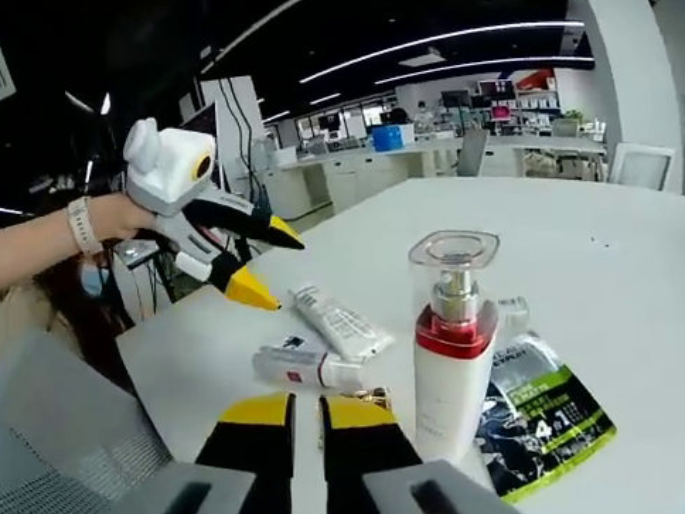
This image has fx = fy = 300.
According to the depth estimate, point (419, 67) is 484 centimeters from the camera.
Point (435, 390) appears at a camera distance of 14 centimeters.
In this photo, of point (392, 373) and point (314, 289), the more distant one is point (314, 289).
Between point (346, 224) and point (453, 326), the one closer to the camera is point (453, 326).
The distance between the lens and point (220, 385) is 30 centimeters.
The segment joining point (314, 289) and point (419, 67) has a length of 600 centimeters.
